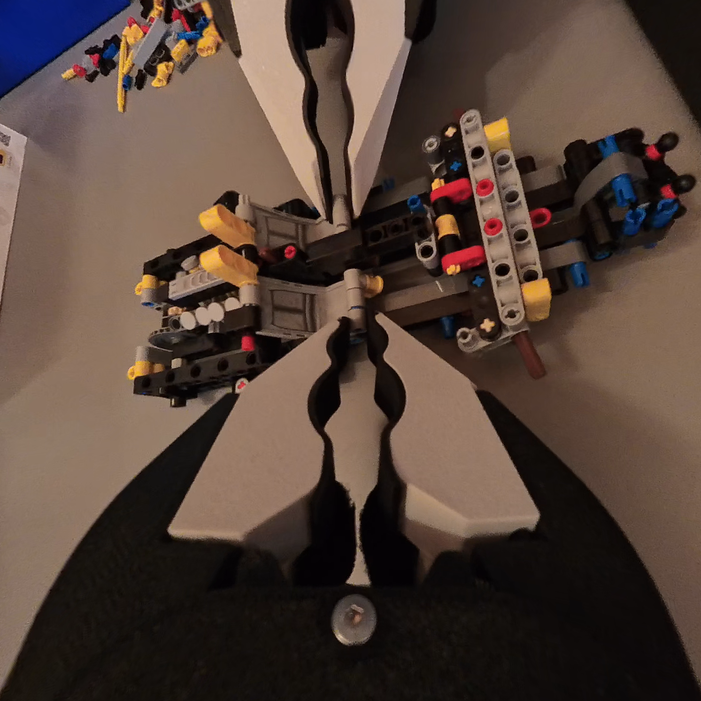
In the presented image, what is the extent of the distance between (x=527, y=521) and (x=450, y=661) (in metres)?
0.028

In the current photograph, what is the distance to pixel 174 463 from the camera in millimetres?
77

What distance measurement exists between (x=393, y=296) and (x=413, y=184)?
0.050 meters

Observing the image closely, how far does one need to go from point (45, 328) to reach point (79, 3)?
11.94 inches

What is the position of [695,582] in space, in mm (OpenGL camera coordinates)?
(107, -72, -113)

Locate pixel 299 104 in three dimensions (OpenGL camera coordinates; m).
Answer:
(-0.019, 0.093, -0.146)

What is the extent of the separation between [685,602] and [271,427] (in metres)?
0.138

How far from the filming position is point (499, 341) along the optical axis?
0.421ft

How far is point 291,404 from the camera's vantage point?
9.2 cm

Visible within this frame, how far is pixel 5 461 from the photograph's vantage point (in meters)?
0.248

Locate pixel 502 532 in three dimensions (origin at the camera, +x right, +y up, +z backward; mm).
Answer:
(26, -31, -63)

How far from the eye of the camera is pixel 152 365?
0.602 feet

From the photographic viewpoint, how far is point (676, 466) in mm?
122

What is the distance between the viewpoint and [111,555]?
0.201 feet

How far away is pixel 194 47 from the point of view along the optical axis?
11.58 inches

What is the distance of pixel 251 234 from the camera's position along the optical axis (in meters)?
0.140
